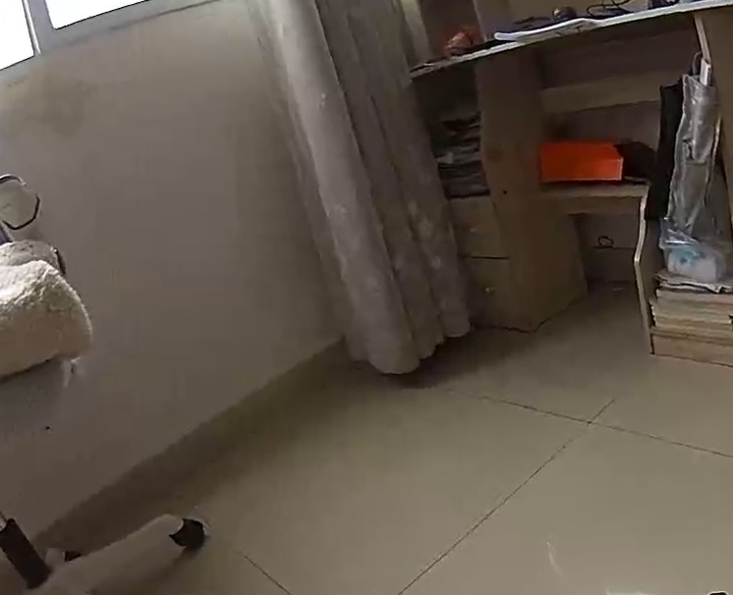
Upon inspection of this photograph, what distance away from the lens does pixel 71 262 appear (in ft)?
4.042

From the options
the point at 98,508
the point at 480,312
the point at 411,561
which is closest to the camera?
the point at 411,561

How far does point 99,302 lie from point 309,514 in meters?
0.667

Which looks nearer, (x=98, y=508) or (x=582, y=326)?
(x=98, y=508)

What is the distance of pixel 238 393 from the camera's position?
57.69 inches

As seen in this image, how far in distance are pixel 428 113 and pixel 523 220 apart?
374 mm

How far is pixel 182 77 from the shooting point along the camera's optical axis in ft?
4.460

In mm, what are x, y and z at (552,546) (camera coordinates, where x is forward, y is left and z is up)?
(780, -263, -349)

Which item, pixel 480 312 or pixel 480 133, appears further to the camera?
pixel 480 312

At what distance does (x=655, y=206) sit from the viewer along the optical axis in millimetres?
1112

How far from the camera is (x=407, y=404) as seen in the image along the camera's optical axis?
1.339 metres

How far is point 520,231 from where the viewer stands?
147.7 cm

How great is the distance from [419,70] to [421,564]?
1.099 meters

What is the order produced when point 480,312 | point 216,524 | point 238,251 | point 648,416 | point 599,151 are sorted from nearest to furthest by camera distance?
point 648,416 → point 216,524 → point 599,151 → point 238,251 → point 480,312

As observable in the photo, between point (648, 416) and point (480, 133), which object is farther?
point (480, 133)

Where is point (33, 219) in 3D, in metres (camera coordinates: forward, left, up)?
(0.823, 0.504, 0.144)

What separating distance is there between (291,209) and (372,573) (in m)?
0.961

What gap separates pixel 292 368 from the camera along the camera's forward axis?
1.543 m

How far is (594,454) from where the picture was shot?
953mm

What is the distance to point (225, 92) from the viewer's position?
1.424 meters

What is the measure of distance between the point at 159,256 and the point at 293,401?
502 mm

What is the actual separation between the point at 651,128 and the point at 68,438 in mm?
1517

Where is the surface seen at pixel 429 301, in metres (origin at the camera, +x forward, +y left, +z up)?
(1.436, -0.149, -0.010)
